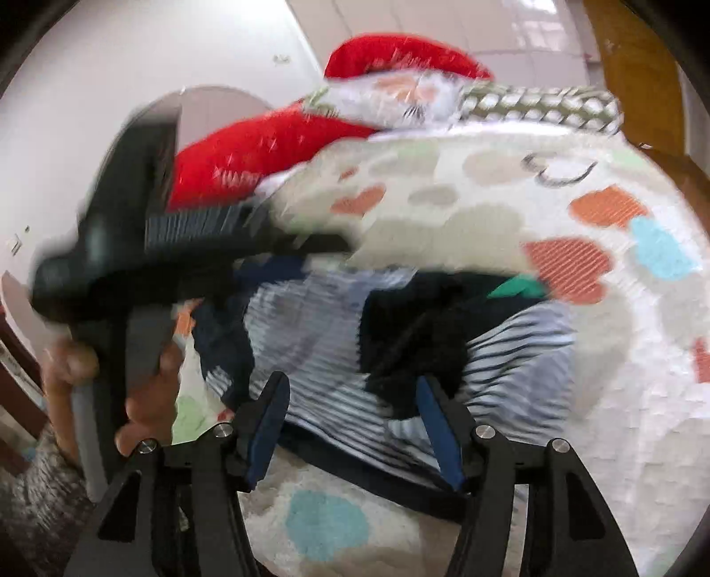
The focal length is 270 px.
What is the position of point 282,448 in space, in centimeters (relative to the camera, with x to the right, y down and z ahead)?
(-4.9, 10.3, 17.4)

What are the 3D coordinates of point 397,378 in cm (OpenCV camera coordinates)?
(2.6, 4.0, 14.5)

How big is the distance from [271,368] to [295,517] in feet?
0.410

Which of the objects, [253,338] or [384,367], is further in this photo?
[253,338]

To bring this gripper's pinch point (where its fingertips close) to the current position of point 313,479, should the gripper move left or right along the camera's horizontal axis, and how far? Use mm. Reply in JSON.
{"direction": "left", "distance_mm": 25}

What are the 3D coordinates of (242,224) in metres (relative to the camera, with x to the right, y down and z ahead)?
(-0.042, -0.031, 0.096)

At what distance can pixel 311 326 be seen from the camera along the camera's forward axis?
22.6 cm

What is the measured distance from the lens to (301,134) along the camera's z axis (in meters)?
0.646

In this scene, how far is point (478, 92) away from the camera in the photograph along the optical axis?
1.411 ft

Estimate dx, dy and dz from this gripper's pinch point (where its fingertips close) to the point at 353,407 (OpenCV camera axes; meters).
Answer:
(0.000, 0.031, 0.045)

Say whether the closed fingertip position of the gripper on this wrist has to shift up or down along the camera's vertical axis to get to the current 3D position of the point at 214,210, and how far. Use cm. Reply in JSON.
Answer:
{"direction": "up", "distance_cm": 7.4}

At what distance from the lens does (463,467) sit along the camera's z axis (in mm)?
64

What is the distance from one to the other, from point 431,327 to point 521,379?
6.2 cm

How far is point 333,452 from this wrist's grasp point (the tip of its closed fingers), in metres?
0.064

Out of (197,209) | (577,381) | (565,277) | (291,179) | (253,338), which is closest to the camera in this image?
(197,209)

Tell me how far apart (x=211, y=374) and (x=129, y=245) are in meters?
0.195

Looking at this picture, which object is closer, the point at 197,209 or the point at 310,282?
the point at 197,209

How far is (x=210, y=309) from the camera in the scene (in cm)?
26.7

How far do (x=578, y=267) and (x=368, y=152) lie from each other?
1.639 ft

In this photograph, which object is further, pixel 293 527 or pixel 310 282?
pixel 310 282

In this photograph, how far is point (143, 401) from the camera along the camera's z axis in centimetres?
10.5

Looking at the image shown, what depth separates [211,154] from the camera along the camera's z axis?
63.7cm

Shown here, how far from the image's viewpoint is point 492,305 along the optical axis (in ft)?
0.486

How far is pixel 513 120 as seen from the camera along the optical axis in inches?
16.79

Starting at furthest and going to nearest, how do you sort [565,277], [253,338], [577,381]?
[253,338]
[565,277]
[577,381]

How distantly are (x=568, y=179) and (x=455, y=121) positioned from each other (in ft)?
1.365

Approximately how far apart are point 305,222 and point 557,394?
397mm
